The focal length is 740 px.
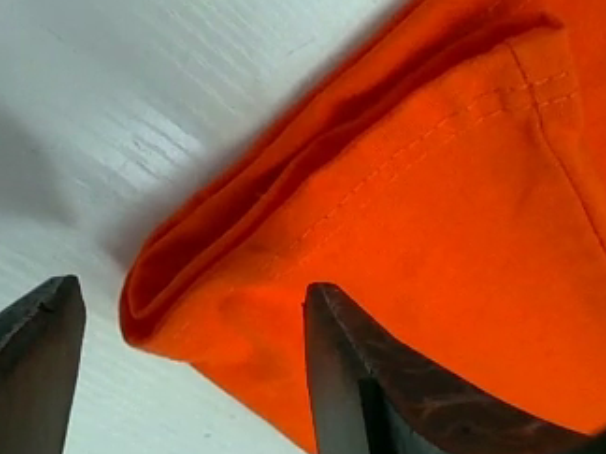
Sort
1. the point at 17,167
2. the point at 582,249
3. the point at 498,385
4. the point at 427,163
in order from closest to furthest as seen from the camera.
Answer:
the point at 17,167 < the point at 427,163 < the point at 582,249 < the point at 498,385

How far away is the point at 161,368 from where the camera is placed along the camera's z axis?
19.6cm

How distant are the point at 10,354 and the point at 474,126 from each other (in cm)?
11.1

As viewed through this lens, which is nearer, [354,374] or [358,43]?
[354,374]

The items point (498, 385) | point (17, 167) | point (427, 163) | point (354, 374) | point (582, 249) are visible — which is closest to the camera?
point (354, 374)

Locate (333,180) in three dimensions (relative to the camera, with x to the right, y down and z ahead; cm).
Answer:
(0.6, -1.0, 16.1)

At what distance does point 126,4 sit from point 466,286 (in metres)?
0.114

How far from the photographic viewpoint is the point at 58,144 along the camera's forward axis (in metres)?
0.147

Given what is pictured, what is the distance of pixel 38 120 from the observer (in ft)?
0.469

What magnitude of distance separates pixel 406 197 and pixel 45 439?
0.319 feet

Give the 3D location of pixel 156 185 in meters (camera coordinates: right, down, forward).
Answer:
(-0.033, -0.009, 0.160)

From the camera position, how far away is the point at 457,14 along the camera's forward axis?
0.153m

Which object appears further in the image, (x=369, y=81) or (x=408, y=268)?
(x=408, y=268)

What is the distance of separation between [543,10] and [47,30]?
0.330ft

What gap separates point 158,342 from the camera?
170 millimetres

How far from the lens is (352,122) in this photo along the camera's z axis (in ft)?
0.521

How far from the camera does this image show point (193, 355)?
180mm

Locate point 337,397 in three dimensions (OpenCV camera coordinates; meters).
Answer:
(0.005, 0.024, 0.105)

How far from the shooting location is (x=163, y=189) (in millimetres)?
161

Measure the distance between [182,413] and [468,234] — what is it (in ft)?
0.309

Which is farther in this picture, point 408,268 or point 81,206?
point 408,268

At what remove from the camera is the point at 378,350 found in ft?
0.346

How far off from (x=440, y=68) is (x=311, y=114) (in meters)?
0.028
